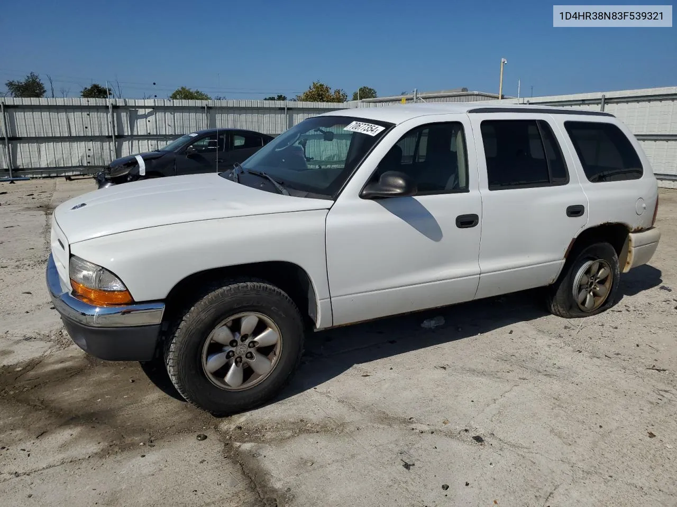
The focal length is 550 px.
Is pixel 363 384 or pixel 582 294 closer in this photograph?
pixel 363 384

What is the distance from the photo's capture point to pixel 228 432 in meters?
3.23

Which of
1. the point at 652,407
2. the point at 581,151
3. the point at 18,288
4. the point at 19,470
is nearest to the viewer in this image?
the point at 19,470

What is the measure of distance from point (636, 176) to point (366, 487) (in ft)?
12.7

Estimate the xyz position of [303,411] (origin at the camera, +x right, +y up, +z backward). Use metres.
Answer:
(-0.22, -1.00, -3.47)

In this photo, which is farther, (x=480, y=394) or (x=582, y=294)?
(x=582, y=294)

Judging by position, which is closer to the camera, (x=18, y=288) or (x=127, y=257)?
(x=127, y=257)

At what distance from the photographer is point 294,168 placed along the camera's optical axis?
158 inches

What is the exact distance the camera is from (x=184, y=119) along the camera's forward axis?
19.1m

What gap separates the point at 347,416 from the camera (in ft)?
11.2

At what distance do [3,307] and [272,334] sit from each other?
3.32 m

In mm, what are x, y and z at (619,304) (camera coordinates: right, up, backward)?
(2831, -520, -5543)

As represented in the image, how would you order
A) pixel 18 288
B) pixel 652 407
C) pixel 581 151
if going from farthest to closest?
pixel 18 288 → pixel 581 151 → pixel 652 407

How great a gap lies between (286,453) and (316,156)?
2096mm

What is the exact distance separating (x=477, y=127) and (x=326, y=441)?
2484 mm

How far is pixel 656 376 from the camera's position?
158 inches

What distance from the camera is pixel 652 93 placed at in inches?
538

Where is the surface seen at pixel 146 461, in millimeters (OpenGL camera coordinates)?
(-1032, -1117, -2949)

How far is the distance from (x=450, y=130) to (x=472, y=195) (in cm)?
51

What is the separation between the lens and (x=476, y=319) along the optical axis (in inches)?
200

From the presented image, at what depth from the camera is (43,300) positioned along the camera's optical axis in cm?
539

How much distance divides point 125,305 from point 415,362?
2183 millimetres

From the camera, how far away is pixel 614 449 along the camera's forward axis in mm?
3121
